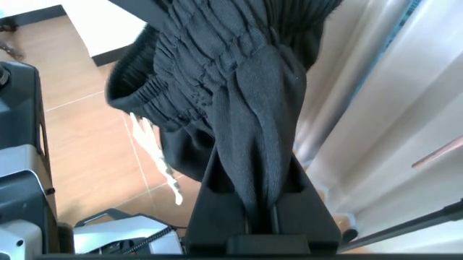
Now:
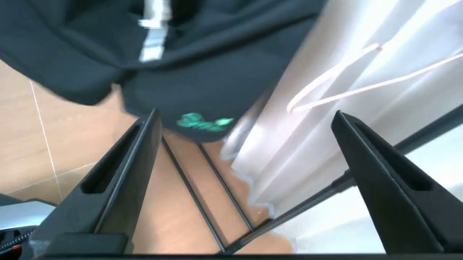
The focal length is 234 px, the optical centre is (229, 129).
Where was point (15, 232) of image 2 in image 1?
[130, 242]
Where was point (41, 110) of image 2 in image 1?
[131, 133]
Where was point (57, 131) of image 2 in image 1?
[145, 151]
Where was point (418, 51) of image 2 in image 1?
out of view
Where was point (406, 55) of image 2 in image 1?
out of view
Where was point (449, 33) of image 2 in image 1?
out of view
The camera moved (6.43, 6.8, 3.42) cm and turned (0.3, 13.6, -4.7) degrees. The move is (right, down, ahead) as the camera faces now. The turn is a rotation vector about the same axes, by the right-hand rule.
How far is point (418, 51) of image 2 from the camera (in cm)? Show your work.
Same point in image 1: out of view, so can't triangulate
Depth by eye ≈ 42.1 cm
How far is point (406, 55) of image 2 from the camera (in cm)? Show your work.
Same point in image 1: out of view, so can't triangulate
Depth by eye ≈ 43.8 cm
